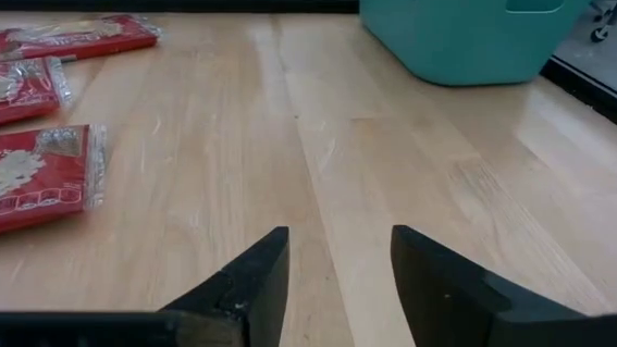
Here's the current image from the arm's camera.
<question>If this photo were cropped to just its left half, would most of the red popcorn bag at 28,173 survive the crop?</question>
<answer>Yes</answer>
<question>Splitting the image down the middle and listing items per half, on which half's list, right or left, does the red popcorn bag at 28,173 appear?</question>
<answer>Left</answer>
